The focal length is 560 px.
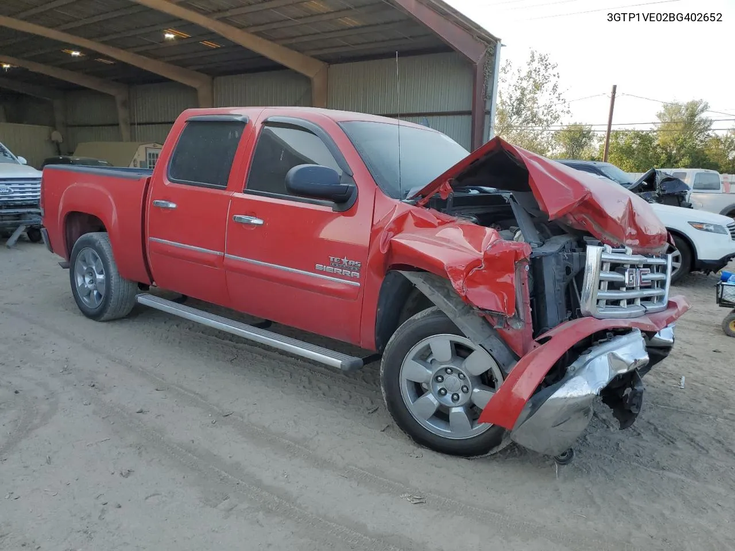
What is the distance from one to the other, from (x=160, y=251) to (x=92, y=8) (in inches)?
616

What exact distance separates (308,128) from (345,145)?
1.26 feet

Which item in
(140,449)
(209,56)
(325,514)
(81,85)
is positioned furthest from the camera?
(81,85)

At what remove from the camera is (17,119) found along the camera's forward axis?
1432 inches

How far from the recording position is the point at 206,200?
431 centimetres

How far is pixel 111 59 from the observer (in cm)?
2289

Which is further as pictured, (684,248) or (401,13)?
(401,13)

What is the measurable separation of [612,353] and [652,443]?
1062 mm

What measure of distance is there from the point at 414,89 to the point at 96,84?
17.3 meters

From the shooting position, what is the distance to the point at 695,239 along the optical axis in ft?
27.7

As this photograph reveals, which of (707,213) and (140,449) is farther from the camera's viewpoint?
(707,213)

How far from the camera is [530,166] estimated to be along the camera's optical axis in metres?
2.97

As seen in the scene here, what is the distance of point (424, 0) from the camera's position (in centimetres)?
1382

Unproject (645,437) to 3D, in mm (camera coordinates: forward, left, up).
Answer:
(3518, -1732, -1012)

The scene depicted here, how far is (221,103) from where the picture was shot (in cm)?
2388

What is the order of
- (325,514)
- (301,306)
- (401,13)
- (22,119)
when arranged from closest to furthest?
(325,514) < (301,306) < (401,13) < (22,119)

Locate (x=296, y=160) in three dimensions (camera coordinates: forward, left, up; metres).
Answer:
(3.93, 0.49, 0.80)

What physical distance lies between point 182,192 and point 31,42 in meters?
22.1

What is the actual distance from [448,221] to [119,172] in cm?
350

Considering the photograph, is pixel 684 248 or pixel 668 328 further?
pixel 684 248

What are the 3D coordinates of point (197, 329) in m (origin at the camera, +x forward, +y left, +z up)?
(5.36, 1.61, -0.52)

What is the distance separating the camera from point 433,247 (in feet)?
9.86

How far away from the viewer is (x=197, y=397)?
12.7ft
